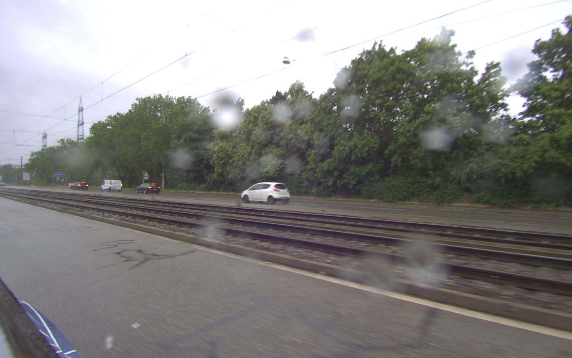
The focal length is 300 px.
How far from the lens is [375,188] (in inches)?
912

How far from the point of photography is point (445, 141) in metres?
18.9

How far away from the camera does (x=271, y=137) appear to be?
32.9 m

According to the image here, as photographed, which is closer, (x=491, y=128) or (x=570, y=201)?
(x=570, y=201)

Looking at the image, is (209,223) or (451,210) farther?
(451,210)

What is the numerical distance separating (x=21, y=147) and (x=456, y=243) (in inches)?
1828

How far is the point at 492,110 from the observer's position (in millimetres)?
20488

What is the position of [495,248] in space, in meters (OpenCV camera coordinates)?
(4.69, 1.51, 6.53)

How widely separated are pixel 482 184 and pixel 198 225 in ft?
56.5

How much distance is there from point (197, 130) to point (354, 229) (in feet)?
126

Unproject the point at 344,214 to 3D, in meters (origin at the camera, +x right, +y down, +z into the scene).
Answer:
(3.36, 1.90, 15.76)

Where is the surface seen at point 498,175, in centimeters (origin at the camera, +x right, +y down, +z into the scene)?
(1278, -13, 1753)

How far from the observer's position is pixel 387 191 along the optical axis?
22.6m

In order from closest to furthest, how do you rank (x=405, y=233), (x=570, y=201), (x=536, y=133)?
(x=405, y=233) < (x=570, y=201) < (x=536, y=133)

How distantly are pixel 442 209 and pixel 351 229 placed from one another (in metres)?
12.7

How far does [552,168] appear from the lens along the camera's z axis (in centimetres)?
1546

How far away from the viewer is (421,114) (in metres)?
21.7

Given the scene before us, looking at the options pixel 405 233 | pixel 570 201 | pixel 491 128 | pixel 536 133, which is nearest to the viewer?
pixel 405 233

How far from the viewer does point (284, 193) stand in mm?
19493

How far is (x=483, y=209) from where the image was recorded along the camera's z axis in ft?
60.5

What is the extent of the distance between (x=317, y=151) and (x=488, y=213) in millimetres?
15059

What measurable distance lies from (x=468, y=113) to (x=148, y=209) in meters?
21.3

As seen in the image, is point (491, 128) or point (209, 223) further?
point (491, 128)
